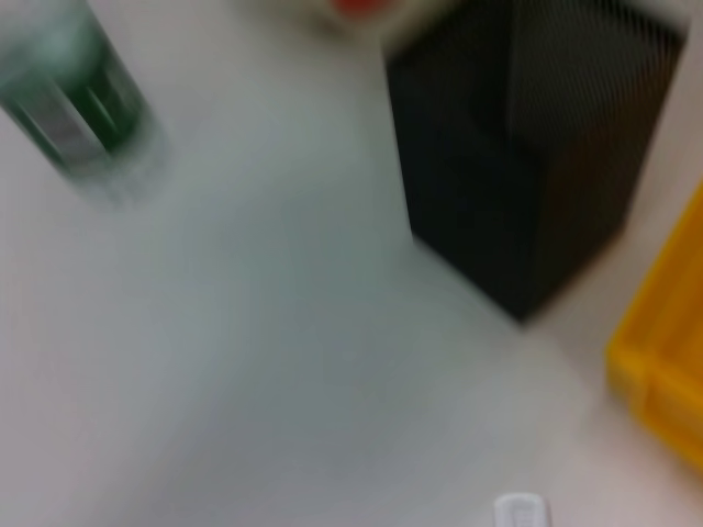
Query: The spot at 467,446 or the spot at 635,134, farther from camera? Reply in plain English.
Result: In this photo, of the spot at 467,446 and the spot at 635,134, the more distant one is the spot at 467,446.
Query: For this image, determine the depth of the spot at 559,324. (Unit: mm) Reply in plain English.
Result: Measured from the camera, the spot at 559,324 is 302 mm away.
Query: Estimate how far from the lens the spot at 183,394 is. (Unit: mm) Reply in plain English.
Result: The depth of the spot at 183,394 is 318 mm.
